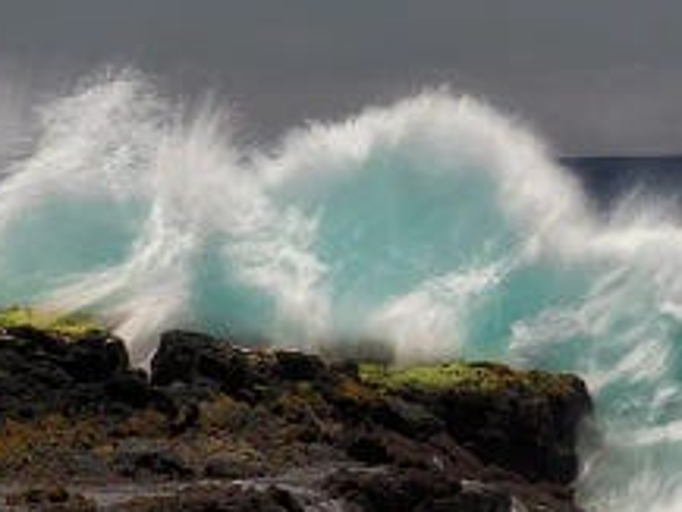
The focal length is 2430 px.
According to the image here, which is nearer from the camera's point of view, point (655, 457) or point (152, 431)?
point (152, 431)

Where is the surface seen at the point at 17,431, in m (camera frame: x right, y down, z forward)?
(-2.75, 1.50, 20.92)

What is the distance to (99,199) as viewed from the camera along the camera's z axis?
34.2 meters

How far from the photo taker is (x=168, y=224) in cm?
3284

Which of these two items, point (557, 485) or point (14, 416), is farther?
point (557, 485)

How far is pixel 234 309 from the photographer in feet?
103

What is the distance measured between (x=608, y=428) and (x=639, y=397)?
3.52 feet

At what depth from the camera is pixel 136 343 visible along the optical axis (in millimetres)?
30299

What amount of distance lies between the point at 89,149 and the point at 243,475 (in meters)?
15.5

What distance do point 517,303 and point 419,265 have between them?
1.46 m

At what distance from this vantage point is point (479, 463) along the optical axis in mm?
24978

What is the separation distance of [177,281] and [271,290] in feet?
4.01

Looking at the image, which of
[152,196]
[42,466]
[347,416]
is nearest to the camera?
[42,466]

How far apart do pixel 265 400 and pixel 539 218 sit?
36.5ft

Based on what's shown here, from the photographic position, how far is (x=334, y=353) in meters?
30.3

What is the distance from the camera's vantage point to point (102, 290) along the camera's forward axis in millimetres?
31845

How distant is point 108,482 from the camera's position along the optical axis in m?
19.7

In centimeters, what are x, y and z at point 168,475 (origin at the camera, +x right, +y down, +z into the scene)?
(-142, 181, 2019)

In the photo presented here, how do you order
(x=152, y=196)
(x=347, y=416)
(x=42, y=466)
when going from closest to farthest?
(x=42, y=466)
(x=347, y=416)
(x=152, y=196)

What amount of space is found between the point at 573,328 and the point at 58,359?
1051 centimetres

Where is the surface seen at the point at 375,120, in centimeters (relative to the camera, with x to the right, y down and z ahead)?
(51, -198, 3558)

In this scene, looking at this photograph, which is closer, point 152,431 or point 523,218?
point 152,431

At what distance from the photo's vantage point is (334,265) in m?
33.0
